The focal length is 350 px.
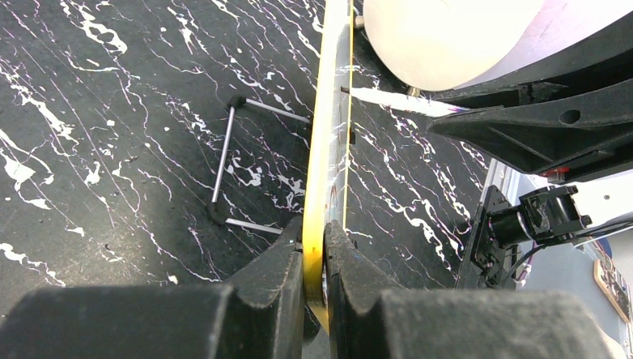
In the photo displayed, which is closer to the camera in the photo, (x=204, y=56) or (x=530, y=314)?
(x=530, y=314)

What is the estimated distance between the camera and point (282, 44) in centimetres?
49.0

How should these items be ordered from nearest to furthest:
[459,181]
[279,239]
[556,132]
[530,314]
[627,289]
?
[530,314], [279,239], [556,132], [459,181], [627,289]

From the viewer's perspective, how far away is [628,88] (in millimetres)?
165

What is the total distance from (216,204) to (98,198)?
10.0 cm

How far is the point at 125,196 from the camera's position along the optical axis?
30.2cm

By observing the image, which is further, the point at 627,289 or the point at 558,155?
the point at 627,289

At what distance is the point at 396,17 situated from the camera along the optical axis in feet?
1.78

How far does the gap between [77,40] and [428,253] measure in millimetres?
485

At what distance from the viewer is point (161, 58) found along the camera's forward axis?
37.3 centimetres

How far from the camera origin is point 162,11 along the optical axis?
0.40m

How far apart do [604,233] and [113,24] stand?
0.67 metres

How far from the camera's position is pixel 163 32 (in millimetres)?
386

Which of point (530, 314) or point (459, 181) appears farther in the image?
point (459, 181)

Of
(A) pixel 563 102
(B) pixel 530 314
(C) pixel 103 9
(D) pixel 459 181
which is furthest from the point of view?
(D) pixel 459 181

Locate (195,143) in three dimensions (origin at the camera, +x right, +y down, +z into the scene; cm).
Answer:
(-12.3, -3.6, 35.8)

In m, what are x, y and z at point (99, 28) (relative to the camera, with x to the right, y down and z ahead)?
(-0.215, -0.149, 0.346)

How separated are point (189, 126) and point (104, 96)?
8.0 centimetres

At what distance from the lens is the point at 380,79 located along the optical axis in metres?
0.60

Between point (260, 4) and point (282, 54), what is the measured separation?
8.3cm

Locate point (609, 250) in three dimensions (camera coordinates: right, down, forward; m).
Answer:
(0.804, 0.196, 0.937)

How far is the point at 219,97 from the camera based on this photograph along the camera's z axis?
0.40 metres

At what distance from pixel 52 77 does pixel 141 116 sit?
0.08 m
